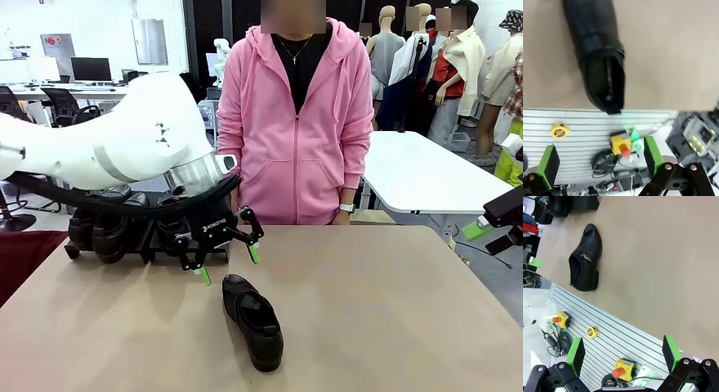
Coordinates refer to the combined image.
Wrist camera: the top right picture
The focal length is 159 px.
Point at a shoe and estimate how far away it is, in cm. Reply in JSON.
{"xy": [598, 54], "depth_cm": 21.0}
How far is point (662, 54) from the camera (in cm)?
35.1
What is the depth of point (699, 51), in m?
0.378
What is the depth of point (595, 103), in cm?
26.6
